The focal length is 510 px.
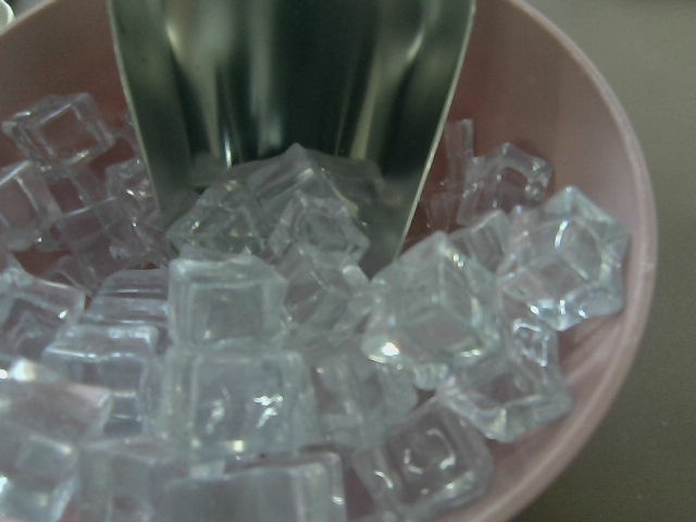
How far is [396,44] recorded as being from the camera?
0.536 feet

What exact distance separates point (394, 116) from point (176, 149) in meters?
0.077

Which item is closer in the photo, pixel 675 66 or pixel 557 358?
pixel 557 358

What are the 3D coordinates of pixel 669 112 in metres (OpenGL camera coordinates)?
(0.169, 0.080, -0.265)

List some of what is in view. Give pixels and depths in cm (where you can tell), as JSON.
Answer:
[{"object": "ice", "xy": [273, 360]}, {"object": "scoop", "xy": [295, 98], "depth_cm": 18.3}]

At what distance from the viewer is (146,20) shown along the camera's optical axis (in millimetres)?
154

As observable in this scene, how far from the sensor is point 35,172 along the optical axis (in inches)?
6.91

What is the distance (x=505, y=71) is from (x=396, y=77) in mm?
42

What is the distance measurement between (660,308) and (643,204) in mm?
110

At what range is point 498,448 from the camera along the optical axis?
10.6cm

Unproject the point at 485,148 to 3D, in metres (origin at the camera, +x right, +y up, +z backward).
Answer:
(0.055, 0.046, -0.202)

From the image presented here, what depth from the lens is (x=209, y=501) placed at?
8.9 cm

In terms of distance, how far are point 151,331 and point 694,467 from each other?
19.8 cm

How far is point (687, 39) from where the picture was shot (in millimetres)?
289

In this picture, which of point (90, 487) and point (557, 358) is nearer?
point (90, 487)

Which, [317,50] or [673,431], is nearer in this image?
[317,50]

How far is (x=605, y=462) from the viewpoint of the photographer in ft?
0.623

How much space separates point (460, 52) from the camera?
0.154m
